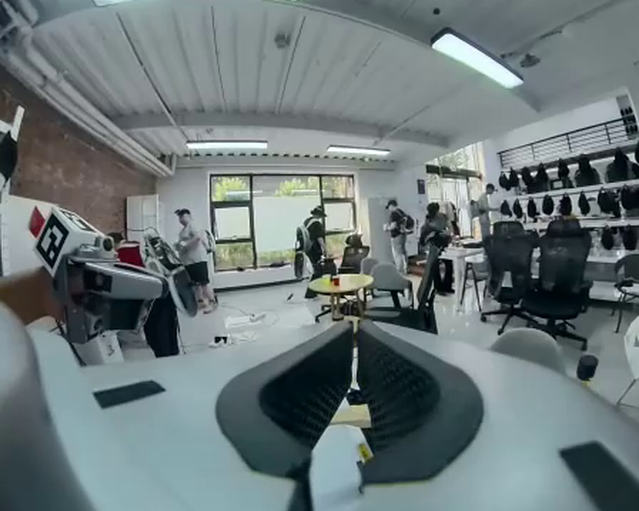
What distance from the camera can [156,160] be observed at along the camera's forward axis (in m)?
3.053

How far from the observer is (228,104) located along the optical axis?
2360 mm

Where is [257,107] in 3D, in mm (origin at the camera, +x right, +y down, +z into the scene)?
(-907, -1943, 2489)

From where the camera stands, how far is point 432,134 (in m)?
3.324

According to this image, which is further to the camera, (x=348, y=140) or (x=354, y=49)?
(x=348, y=140)

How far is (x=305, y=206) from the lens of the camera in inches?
205.30

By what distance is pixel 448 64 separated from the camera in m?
1.452

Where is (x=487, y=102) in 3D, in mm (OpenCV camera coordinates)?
(2328, -2112, 1985)

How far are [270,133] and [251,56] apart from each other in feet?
6.097

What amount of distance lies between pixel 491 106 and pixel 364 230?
3.623m

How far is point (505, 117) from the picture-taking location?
2.252 m

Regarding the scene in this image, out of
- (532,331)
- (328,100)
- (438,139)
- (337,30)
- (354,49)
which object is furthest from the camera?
(438,139)

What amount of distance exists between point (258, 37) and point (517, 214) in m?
3.592

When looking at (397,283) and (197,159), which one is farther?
(197,159)

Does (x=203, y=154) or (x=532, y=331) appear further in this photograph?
(x=203, y=154)

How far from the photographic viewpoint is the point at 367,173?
4818 mm

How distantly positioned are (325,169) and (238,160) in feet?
6.530

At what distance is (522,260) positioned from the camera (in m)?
1.464

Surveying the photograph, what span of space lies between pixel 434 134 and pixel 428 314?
3590 millimetres

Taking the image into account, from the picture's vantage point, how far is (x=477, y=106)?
2149 mm

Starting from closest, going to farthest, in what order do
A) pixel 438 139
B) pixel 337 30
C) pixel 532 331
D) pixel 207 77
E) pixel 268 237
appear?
pixel 532 331
pixel 337 30
pixel 207 77
pixel 438 139
pixel 268 237

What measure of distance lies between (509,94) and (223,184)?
18.511ft

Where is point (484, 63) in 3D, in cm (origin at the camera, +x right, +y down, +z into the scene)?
(131.8, -154.8, 101.3)
